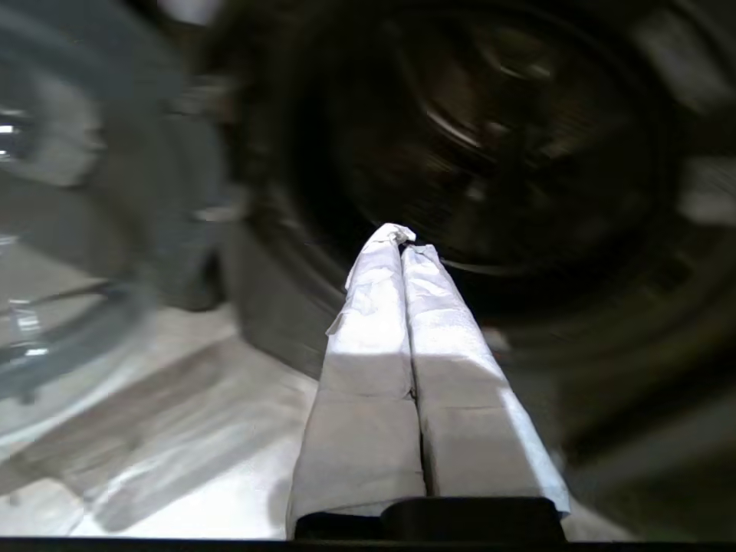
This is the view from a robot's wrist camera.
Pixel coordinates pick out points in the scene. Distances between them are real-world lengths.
* **distance from the spot at pixel [704, 71] to the spot at pixel [707, 283]:** 8.8 in
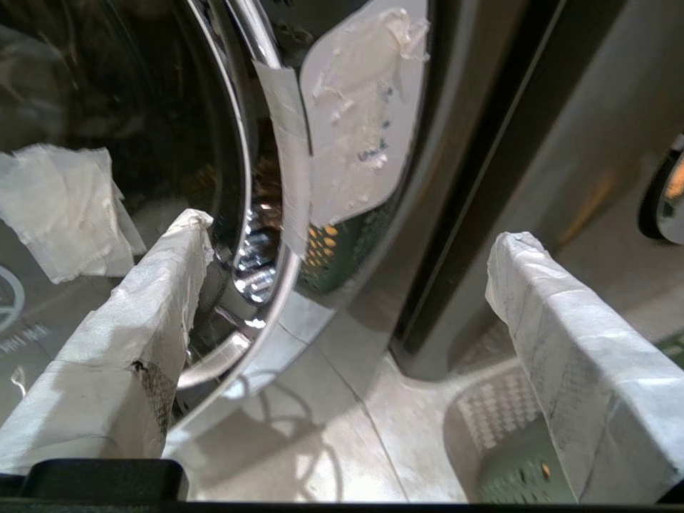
* **distance from the spot at pixel [332, 433] to the spot at pixel [372, 487]:** 3.5 in
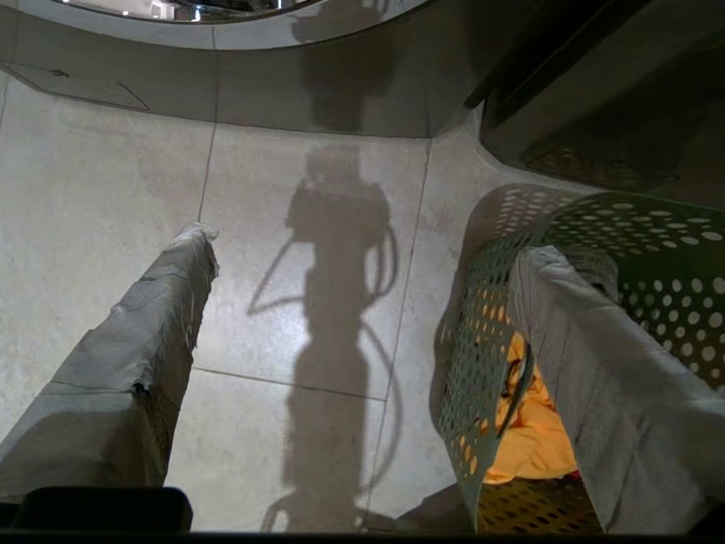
* **distance from the spot at pixel [457, 113] to the spot at pixel [269, 213]:** 12.2 in
